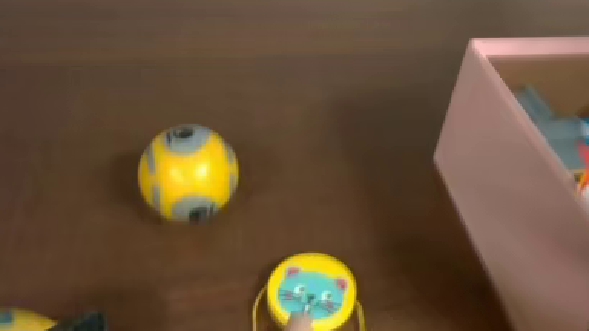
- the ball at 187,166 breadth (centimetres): 5.5
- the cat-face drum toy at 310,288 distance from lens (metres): 0.277
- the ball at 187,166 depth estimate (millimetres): 277
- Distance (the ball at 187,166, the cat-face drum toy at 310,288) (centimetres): 9.7
